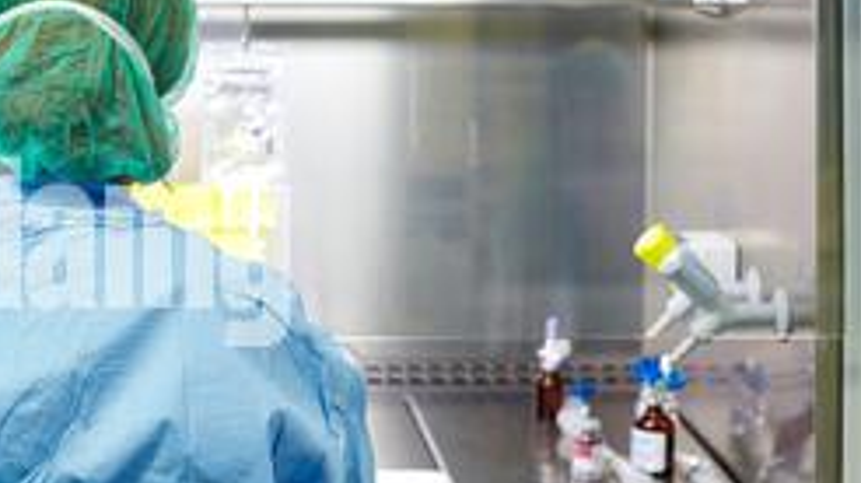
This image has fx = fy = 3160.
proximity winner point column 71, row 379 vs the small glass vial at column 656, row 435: Point column 71, row 379
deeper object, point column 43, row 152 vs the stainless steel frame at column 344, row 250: The stainless steel frame at column 344, row 250
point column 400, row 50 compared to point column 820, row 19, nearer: Point column 820, row 19
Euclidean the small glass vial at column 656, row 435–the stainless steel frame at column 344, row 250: 1.4 ft
